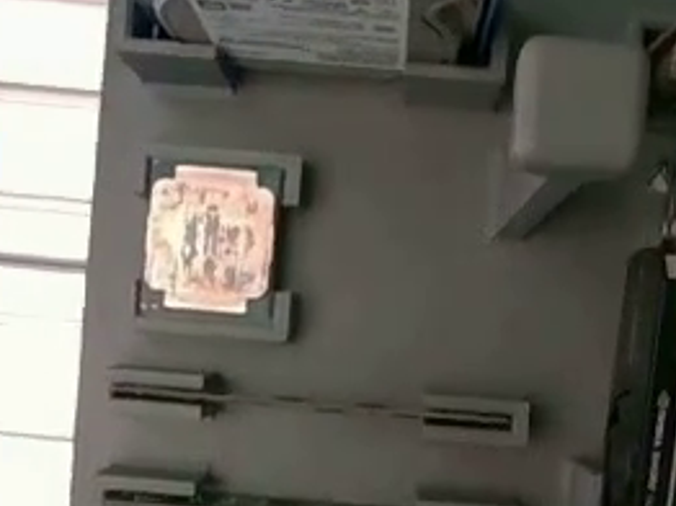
To grasp the square silver processor chip at x=212, y=220, what opening width is needed?
around 4.3 centimeters
how far apart the white label at x=292, y=24 and the square silver processor chip at x=212, y=220
around 7.9 centimeters
